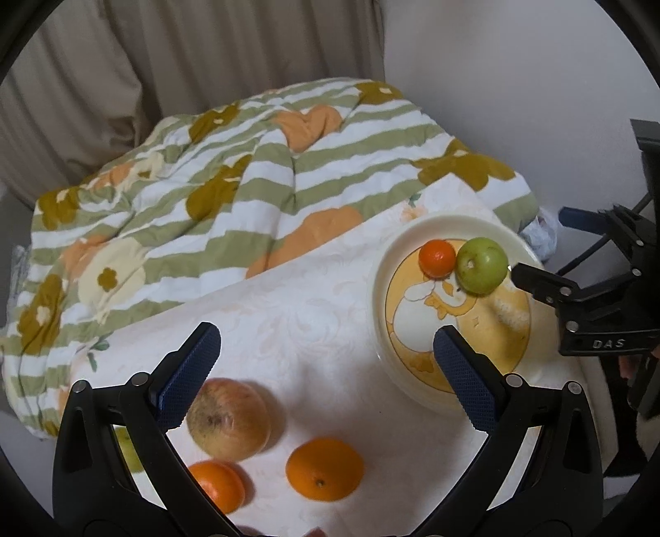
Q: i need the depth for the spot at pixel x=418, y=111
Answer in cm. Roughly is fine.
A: It's 70 cm away.
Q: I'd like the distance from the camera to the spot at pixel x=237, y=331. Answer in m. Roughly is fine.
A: Estimated at 0.23 m.
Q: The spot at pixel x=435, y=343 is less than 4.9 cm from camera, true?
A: Nope.
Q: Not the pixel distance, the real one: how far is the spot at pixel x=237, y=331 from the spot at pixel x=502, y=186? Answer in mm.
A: Looks like 518 mm.
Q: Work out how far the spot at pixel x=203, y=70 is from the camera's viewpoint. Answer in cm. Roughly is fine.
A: 82 cm, roughly.
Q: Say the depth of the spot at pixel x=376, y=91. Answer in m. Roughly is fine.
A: The camera is 0.81 m from the spot at pixel x=376, y=91.
